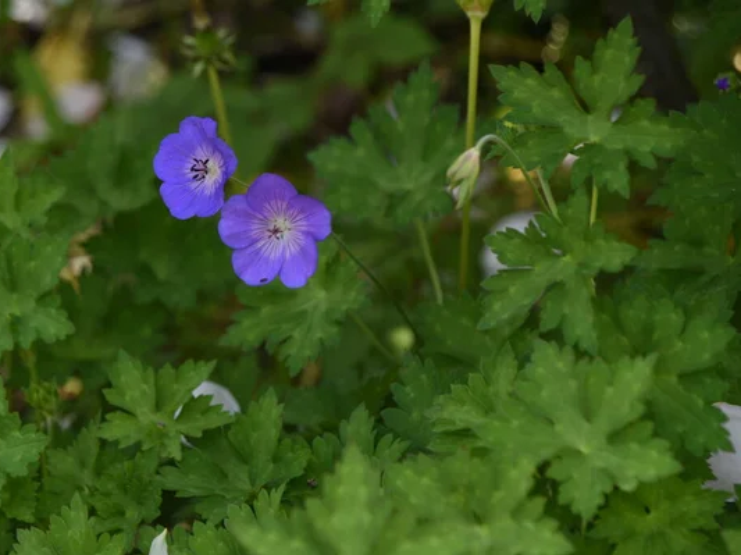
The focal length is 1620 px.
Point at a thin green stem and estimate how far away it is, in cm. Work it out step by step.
Location: (470, 139)
Edge pixels: (462, 290), (476, 17)
Span in pixels = √((476 - 462)² + (290 - 17)²) = 273 px
True span ≈ 9.8 cm
Depth = focal length · true span / span in pixels = 1620 · 9.8 / 273 = 58.2 cm
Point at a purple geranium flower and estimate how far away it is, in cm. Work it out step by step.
Location: (274, 232)
Edge pixels: (252, 184), (299, 287)
Span in pixels = √((299 - 252)² + (287 - 184)²) = 113 px
True span ≈ 3.9 cm
Depth = focal length · true span / span in pixels = 1620 · 3.9 / 113 = 55.9 cm
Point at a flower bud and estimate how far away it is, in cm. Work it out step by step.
Location: (463, 175)
Edge pixels: (456, 206), (471, 148)
Span in pixels = √((471 - 456)² + (206 - 148)²) = 60 px
True span ≈ 2.0 cm
Depth = focal length · true span / span in pixels = 1620 · 2.0 / 60 = 54.0 cm
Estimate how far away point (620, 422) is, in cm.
49.0
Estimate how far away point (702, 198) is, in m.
0.566
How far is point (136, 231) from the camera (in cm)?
68.6
